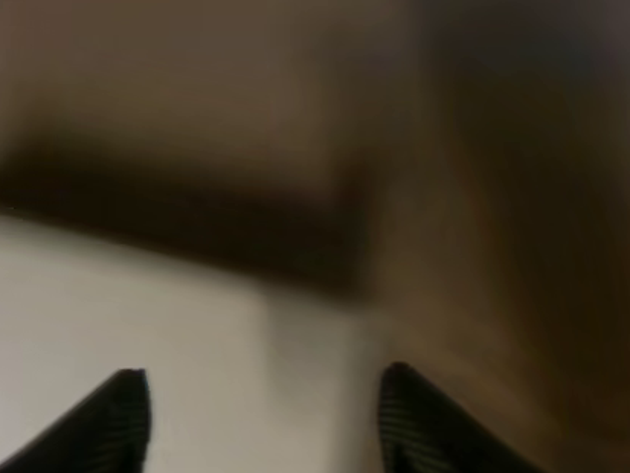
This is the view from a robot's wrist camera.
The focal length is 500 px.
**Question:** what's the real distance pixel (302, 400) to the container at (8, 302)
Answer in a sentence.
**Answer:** I'd say 6.4 in.

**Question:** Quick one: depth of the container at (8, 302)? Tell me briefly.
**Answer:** About 9.3 in from the camera.

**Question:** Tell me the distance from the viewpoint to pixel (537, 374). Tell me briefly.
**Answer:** 11.7 in, roughly.

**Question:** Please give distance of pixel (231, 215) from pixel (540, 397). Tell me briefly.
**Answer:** About 8.0 in, straight-line.

